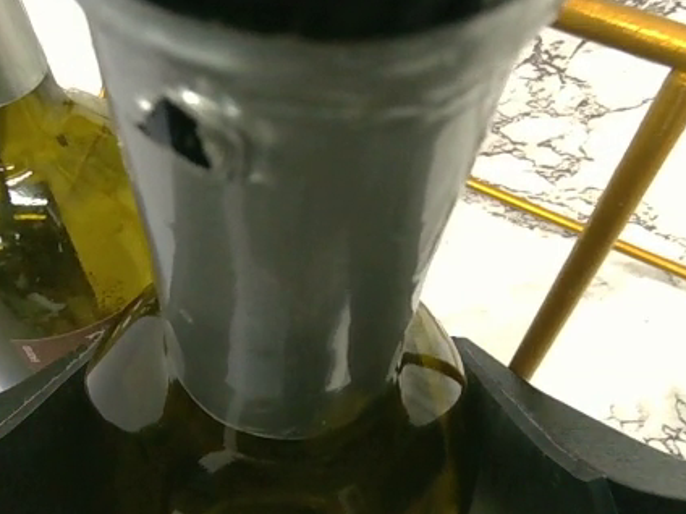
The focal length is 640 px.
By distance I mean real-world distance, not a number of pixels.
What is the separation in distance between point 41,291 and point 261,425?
9.1cm

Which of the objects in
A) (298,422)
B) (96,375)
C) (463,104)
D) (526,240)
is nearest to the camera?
(463,104)

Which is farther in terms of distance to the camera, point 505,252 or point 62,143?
point 505,252

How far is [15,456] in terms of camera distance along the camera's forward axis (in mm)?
90

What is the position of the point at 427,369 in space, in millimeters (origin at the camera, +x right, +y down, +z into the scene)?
(15, 20, 112)

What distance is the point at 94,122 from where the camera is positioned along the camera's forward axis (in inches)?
6.13

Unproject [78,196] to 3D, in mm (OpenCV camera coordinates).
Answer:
(-65, -15, 152)

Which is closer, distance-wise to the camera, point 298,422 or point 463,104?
point 463,104

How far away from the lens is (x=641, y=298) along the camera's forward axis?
0.865 feet

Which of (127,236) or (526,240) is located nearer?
(127,236)

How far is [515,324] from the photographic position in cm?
27.9

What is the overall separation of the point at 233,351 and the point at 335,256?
23 mm

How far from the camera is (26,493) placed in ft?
0.31

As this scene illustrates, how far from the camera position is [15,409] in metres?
0.10

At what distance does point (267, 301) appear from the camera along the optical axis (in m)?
0.07

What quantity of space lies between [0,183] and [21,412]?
0.07 meters

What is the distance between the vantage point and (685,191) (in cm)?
26.0

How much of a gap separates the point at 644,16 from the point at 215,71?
0.06 m

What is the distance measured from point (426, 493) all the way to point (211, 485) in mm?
35

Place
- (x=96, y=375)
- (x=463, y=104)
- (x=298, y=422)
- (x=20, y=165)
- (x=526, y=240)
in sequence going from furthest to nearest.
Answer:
(x=526, y=240) > (x=20, y=165) > (x=96, y=375) > (x=298, y=422) > (x=463, y=104)

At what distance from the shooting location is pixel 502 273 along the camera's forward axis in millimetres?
282

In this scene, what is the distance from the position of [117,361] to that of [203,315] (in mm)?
43

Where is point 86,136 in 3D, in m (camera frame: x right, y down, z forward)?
(-0.063, -0.030, 0.153)
